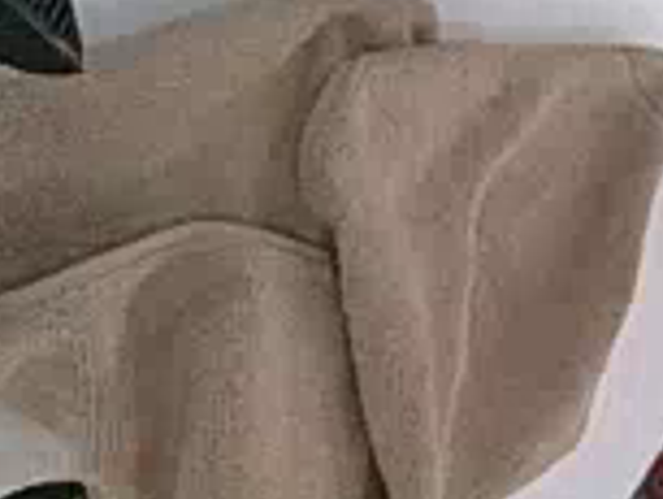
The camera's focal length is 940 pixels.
What's the camera's distance to the spot at pixel <45, 197>? Tell me briefly.
28.7 cm, roughly.

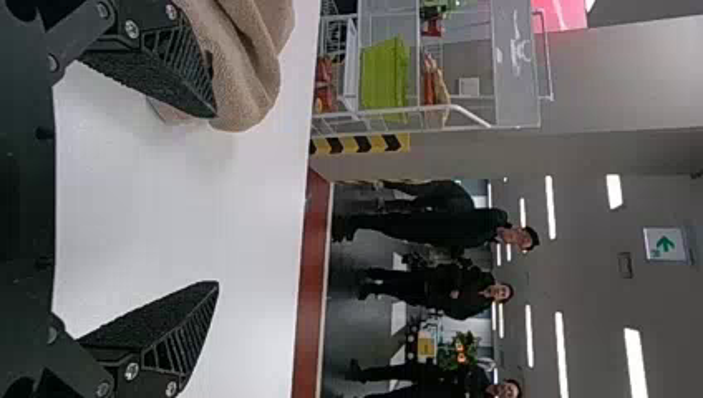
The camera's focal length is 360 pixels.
What's the camera's distance to the spot at pixel <596, 320>? Tell me briefly.
417.1 cm, roughly.

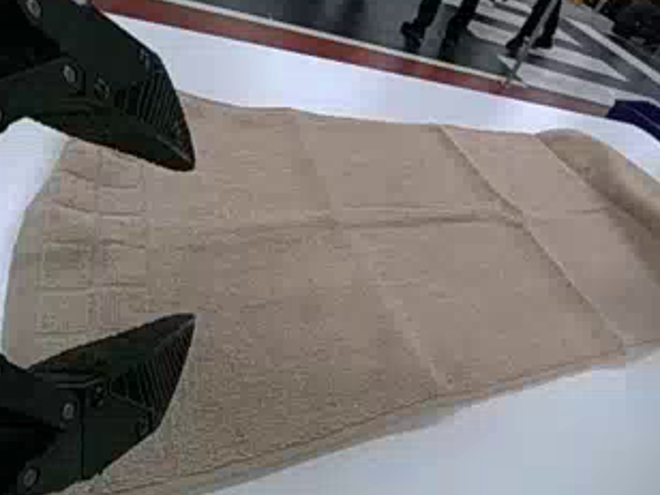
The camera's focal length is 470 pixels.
What's the camera's distance to the spot at pixel <656, 320>? Tell me briefly.
40.5 cm, roughly.

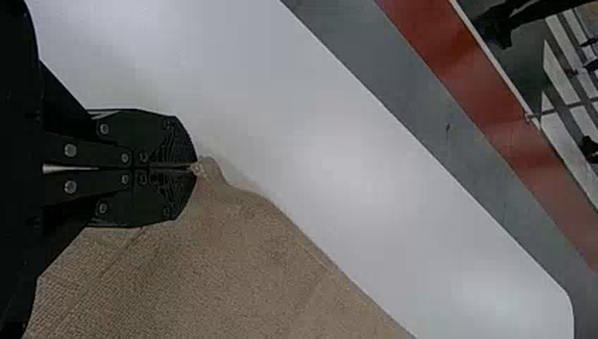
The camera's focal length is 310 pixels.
What's the camera's distance to the spot at pixel <277, 76>? Tell me briefly.
30.0 cm, roughly.

